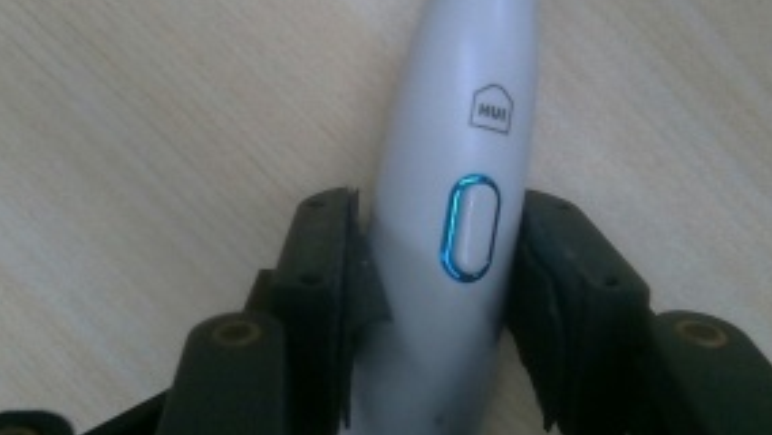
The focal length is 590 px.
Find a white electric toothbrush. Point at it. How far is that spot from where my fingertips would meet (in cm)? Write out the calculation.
Where the fingertips would meet: pixel (423, 241), depth ≈ 11.2 cm
White electric toothbrush: pixel (452, 178), depth ≈ 8.2 cm
Ahead = object depth - fingertip depth = 8.2 - 11.2 = -3.0 cm
Right of the fingertips ≈ 0.2 cm
Down from the fingertips ≈ -1.1 cm
Total distance = sqrt(ahead^2 + right^2 + down^2) = sqrt((-3.0)^2 + 0.2^2 + (-1.1)^2) = 3.2 cm
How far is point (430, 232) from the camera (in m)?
0.083
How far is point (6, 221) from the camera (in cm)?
11.5
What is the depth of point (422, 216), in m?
0.083
